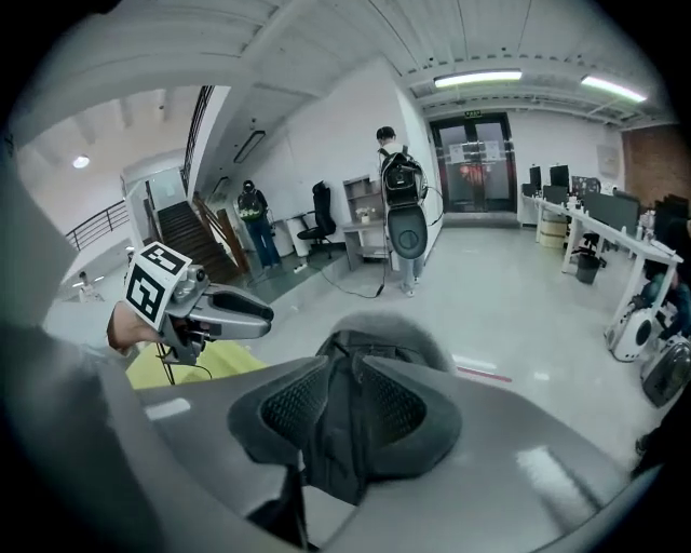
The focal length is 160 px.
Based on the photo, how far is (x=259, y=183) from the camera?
3.248m

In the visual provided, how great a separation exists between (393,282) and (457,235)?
213.6 cm

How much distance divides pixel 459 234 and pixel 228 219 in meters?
4.557

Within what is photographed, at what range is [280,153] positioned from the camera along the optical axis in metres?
2.553

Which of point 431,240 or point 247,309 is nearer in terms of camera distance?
point 247,309

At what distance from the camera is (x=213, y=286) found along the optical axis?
0.216 metres

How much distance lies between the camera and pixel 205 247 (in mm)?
2996

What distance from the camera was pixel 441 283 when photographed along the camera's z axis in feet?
5.589

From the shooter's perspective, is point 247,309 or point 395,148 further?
point 395,148

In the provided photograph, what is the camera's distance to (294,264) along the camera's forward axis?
8.478 ft

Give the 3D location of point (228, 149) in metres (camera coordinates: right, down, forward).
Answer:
(-2.481, -2.672, 2.454)

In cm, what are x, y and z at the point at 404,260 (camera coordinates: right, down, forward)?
(57.6, -15.0, 154.4)

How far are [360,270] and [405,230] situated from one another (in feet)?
4.125

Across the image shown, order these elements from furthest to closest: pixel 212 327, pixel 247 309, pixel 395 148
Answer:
pixel 395 148, pixel 247 309, pixel 212 327

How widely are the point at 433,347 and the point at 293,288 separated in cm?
168.4

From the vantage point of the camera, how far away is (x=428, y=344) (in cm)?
27.5

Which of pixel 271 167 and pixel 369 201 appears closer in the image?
pixel 369 201

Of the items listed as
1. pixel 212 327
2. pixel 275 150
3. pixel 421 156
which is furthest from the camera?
pixel 275 150

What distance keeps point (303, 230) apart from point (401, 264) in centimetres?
182.1

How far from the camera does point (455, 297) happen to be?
1.435 metres

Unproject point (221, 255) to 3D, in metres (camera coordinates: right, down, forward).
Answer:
(-2.818, -0.469, 3.153)

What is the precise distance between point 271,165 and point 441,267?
11.972ft

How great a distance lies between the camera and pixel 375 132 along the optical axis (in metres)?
1.624
